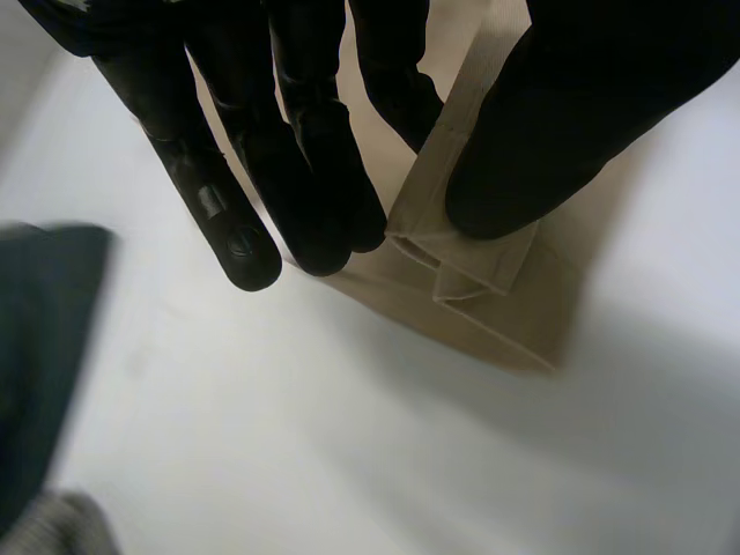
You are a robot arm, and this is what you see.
Check whether the distance from the camera to the surface at (694, 211) exceeds 10 cm. yes
The surface at (56, 452) to the surface at (197, 478), how far? (in cm) Roughly 14.4 cm.
Camera distance of the surface at (197, 478)? (in cm) Around 26.5 cm.
what depth is the surface at (56, 452) at
(in cm) Close to 32.9 cm.
Estimate the distance that separates the surface at (168, 325) and the surface at (328, 322). (in cm) Somewhere around 13.4 cm.
What depth does the camera see the surface at (328, 322) at? (in cm) Roughly 26.1 cm.
Depth reading at the surface at (362, 533)? (in cm) Close to 21.9 cm.
